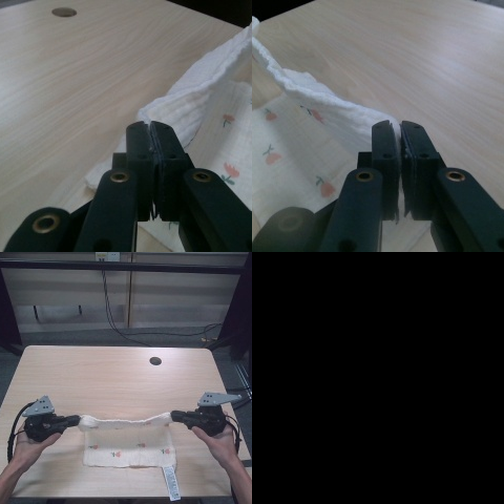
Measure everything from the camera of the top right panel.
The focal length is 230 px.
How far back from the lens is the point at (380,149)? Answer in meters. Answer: 0.082 meters.
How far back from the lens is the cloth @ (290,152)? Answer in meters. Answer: 0.265 meters.
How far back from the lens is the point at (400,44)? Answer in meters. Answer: 0.395 meters.
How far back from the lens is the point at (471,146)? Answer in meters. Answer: 0.245 meters.
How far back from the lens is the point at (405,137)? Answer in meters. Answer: 0.094 meters.
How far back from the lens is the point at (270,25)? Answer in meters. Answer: 0.517 meters.
